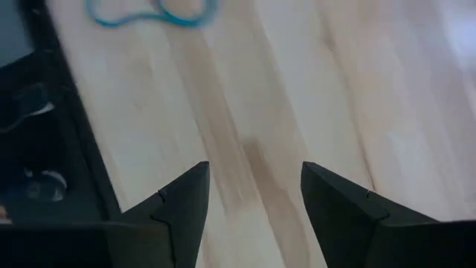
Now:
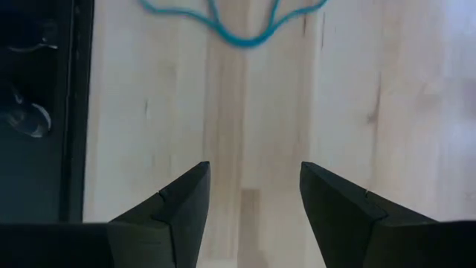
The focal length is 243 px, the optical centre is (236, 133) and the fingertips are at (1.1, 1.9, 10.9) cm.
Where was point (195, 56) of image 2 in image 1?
[161, 49]
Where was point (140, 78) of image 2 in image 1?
[124, 86]
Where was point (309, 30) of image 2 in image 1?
out of view
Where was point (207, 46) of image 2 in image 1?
[167, 37]
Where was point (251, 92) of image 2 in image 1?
[218, 60]
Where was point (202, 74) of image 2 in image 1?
[172, 61]
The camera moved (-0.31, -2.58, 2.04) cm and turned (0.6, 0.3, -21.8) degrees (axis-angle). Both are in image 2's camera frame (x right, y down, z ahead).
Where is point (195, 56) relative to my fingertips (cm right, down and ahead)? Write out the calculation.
In image 1: (161, 49)
Lens distortion: small
With the camera's turn undone = (161, 49) rotated by (-0.6, -0.3, 21.8) degrees = (196, 30)
Shift in y = 30 - 56 = -26 px
Pixels from centre = 30 - 133 = -103 px
Depth = (focal length * move down - pixels from centre * move ahead) / shift = (243 * (-2.58) - (-103) * 2.04) / (-26) = (-626.94 - (-210.12)) / (-26) = -416.82 / (-26) = 16.0 cm
Right of the camera = (x - centre x) * depth / focal length = (195 - 236) * 16.0 / 243 = -2.7 cm
Down from the camera = (y - centre y) * depth / focal length = (56 - 133) * 16.0 / 243 = -5.1 cm
From the fingertips = (right, down, depth) - fingertips = (-2.7, -5.1, 16.0) - (1.1, 1.9, 10.9) = (-3.8, -7.0, 5.1) cm
Between the fingers? no
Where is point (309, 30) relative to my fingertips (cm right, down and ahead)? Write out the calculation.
In image 1: out of view, so can't triangulate
Estimated depth ≈ 15.7 cm
Right of the camera = (x - centre x) * depth / focal length = (309 - 236) * 15.7 / 243 = 4.7 cm
Down from the camera = (y - centre y) * depth / focal length = (30 - 133) * 15.7 / 243 = -6.7 cm
From the fingertips = (right, down, depth) - fingertips = (4.7, -6.7, 15.7) - (1.1, 1.9, 10.9) = (3.6, -8.6, 4.8) cm
Between the fingers? no
